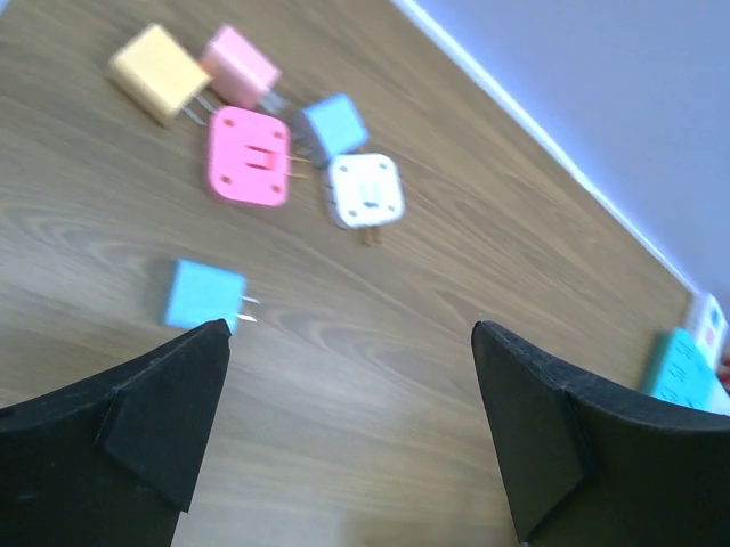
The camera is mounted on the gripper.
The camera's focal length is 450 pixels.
After img = np.flipud(img), which side of the white adapter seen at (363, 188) is the yellow cube socket on, left or right?
=> left
Which is nearer the right edge of the frame, the white adapter or the yellow cube socket?
=> the white adapter
Counting pixel rows from the top of the image, which of the yellow cube socket or the white adapter has the higher row index?
=> the white adapter
